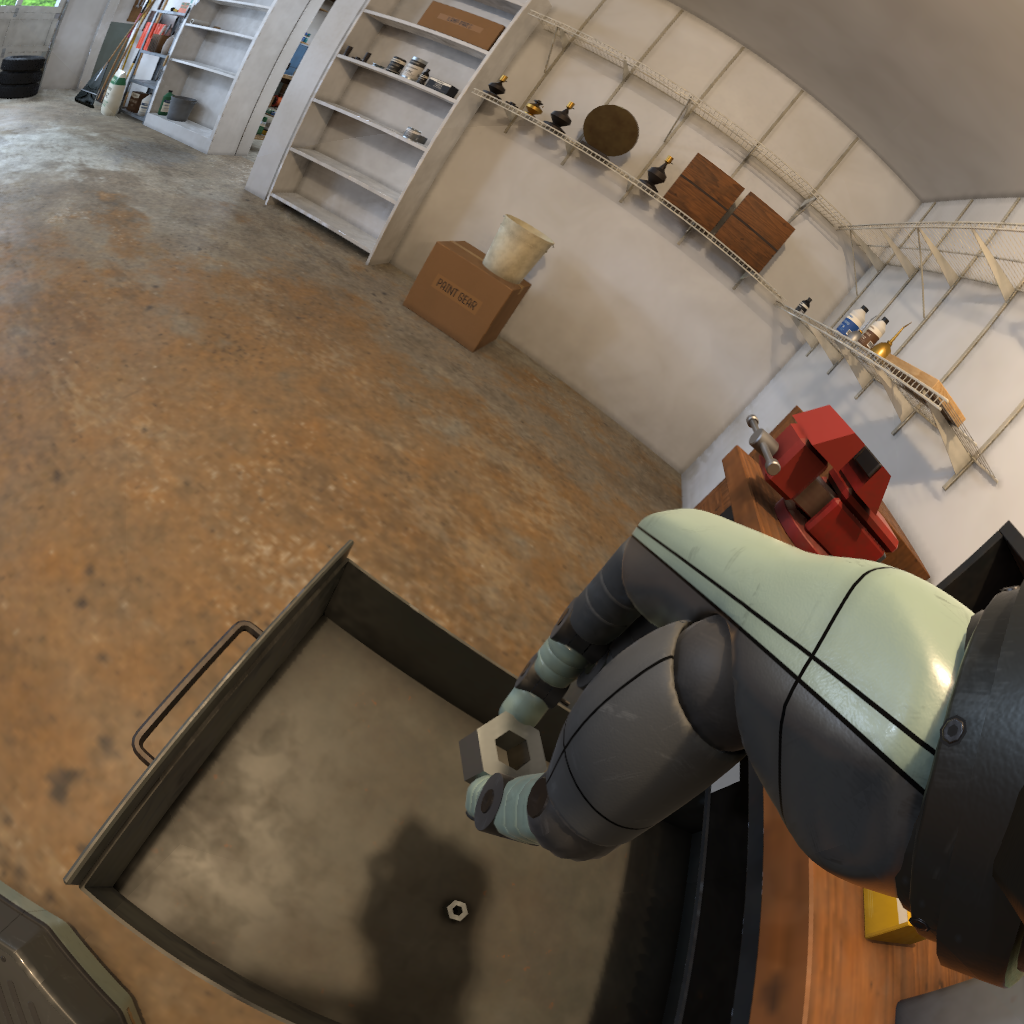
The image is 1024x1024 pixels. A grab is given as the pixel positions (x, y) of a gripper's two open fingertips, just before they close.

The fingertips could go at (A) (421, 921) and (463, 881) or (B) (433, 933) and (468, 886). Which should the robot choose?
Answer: B

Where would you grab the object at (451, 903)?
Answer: [[452, 888], [453, 932]]

